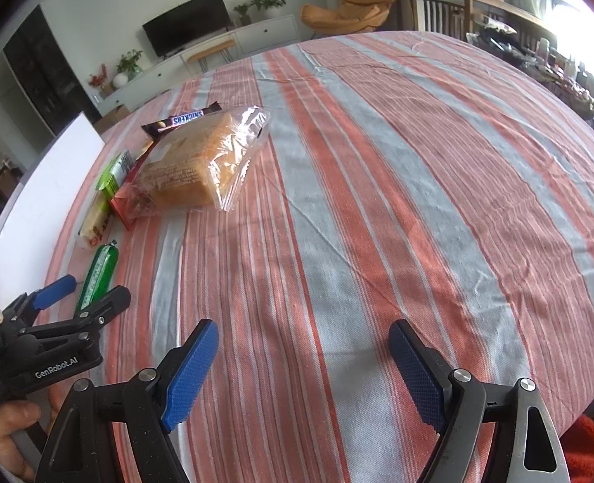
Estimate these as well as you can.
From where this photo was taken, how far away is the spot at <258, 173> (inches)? ~8.0in
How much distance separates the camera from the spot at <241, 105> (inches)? ~11.6in
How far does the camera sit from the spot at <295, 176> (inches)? ~7.5in
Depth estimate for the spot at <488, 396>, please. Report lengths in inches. ~2.1in
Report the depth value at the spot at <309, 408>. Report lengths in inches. ~4.0in
